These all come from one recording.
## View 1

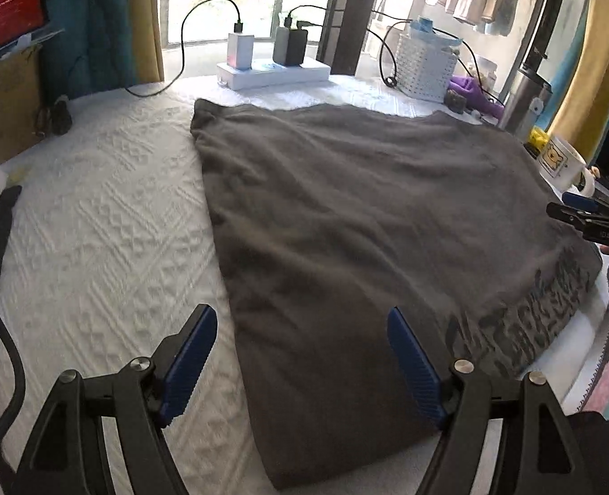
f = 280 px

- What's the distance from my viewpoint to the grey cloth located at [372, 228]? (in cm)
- 18.9 cm
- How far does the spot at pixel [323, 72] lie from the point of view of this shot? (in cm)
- 41.0 cm
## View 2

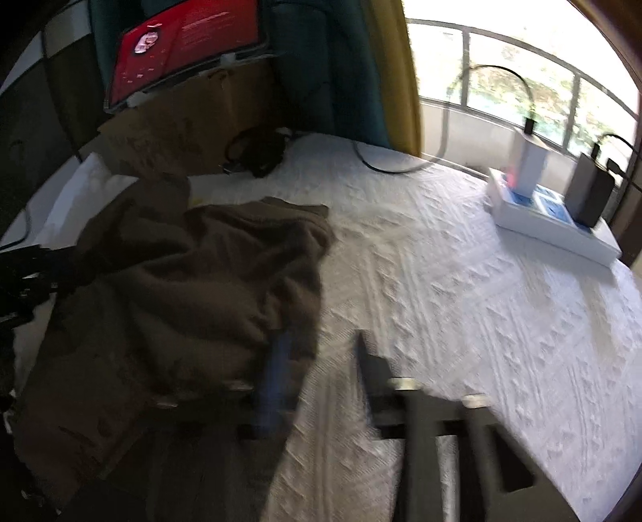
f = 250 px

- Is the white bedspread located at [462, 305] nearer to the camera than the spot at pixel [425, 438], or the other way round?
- the spot at pixel [425, 438]
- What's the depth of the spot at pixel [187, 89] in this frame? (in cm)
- 17.9 cm
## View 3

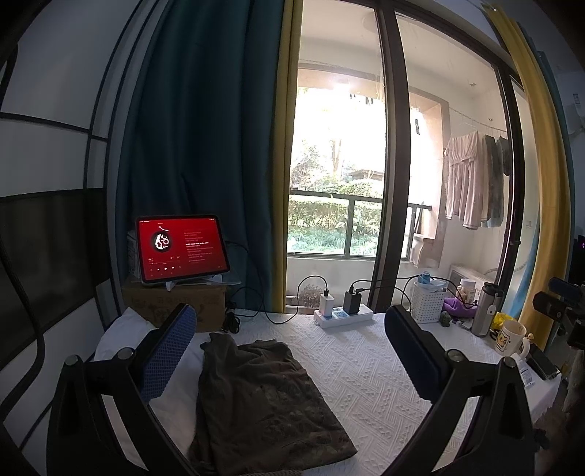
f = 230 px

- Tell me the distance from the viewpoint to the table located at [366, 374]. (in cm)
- 41.6 cm
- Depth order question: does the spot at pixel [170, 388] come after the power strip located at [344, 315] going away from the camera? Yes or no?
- no
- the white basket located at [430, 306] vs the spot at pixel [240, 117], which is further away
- the white basket located at [430, 306]
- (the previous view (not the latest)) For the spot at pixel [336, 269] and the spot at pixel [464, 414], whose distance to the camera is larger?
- the spot at pixel [336, 269]
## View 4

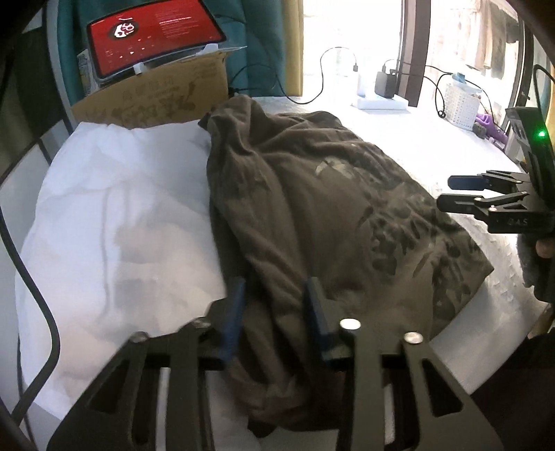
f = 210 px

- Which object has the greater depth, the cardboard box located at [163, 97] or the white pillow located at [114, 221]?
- the cardboard box
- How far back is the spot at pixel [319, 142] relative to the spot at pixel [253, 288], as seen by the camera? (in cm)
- 9.7 cm
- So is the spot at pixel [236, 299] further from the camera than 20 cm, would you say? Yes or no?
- no
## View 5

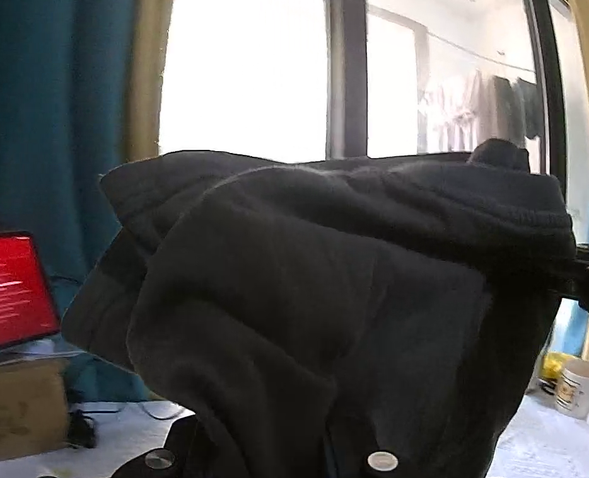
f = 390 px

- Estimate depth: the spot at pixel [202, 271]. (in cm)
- 9.5 cm
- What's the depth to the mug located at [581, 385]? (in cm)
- 51.0 cm
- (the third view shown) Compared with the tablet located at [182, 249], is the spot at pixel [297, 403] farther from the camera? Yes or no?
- no
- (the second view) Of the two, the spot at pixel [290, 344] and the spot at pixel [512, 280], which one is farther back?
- the spot at pixel [512, 280]
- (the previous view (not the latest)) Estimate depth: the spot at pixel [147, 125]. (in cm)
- 26.8 cm
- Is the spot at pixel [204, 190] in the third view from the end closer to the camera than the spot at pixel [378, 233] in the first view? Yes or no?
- no
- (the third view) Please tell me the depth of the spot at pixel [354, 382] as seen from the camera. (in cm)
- 39.1 cm
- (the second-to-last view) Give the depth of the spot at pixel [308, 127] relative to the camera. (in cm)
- 23.7 cm
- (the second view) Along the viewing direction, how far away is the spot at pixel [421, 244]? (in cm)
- 16.8 cm
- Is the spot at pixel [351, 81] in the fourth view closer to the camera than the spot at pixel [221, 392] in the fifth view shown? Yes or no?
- no
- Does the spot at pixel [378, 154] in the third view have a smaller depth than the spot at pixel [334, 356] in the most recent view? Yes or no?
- no
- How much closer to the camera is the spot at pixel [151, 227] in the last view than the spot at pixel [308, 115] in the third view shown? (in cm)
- 58.1 cm
